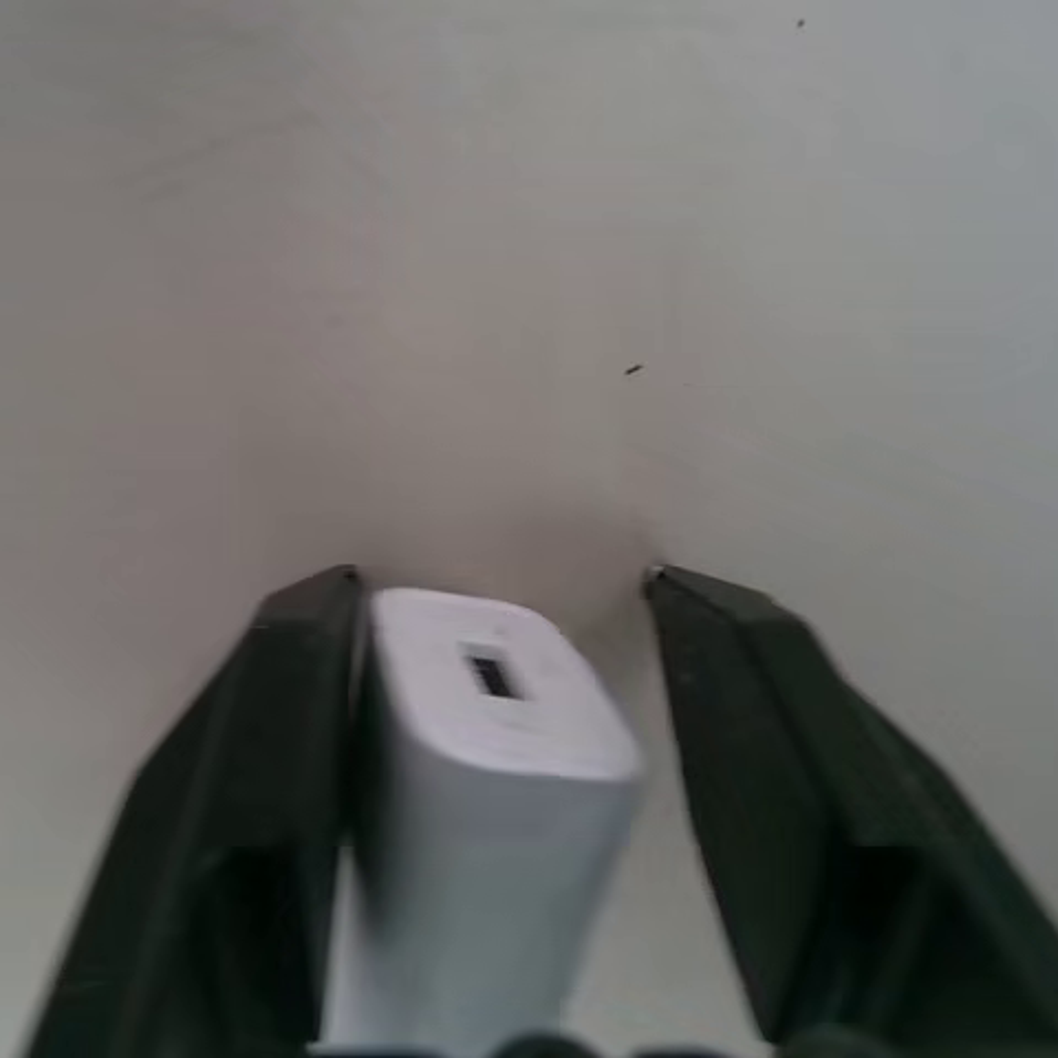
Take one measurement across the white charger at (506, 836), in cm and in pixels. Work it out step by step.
Actual span ≈ 2.5 cm
Edge pixels: (357, 819), (617, 850)
Span in the image = √((617 − 357)² + (850 − 819)²) = 262 px
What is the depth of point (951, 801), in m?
0.068
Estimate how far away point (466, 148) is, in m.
0.094
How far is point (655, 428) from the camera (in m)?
0.103
